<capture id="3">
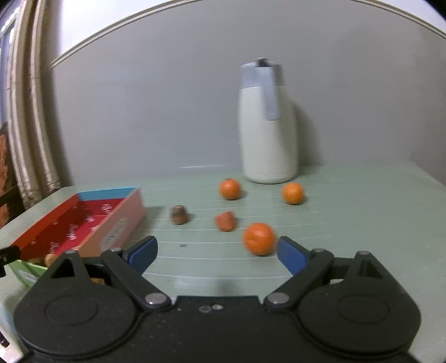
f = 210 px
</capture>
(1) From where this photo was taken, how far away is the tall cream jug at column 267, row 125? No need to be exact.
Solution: 39 centimeters
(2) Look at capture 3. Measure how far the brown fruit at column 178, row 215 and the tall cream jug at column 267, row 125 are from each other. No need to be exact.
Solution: 24 centimeters
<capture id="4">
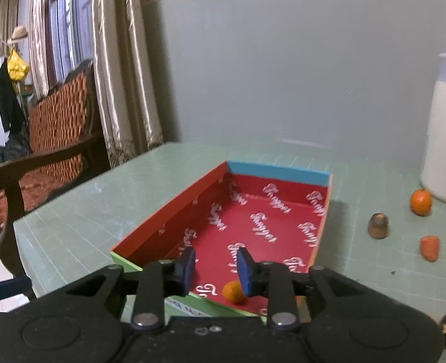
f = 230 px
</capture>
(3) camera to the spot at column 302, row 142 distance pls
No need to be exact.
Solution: 55 centimeters
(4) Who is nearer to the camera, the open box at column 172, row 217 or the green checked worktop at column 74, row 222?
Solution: the open box
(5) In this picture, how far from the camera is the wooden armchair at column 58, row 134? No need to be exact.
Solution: 100 centimeters
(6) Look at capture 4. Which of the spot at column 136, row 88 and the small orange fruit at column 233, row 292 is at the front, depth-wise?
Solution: the small orange fruit at column 233, row 292
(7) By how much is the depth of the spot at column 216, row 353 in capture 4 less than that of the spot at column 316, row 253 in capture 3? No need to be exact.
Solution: 5 centimeters
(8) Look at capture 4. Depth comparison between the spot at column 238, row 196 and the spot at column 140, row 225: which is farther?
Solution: the spot at column 238, row 196
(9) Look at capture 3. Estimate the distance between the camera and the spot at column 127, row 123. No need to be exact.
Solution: 59 centimeters
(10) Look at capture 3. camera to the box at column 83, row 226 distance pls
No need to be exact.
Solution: 35 centimeters
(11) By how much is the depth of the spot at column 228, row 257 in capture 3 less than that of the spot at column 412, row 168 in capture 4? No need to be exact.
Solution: 16 centimeters
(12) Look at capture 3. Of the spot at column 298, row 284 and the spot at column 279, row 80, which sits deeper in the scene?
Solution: the spot at column 279, row 80
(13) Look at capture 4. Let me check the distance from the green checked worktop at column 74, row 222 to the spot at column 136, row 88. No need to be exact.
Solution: 53 centimeters
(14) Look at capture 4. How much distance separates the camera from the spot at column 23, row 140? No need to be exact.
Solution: 155 centimeters
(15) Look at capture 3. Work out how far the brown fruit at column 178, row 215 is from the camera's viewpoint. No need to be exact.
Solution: 33 centimeters
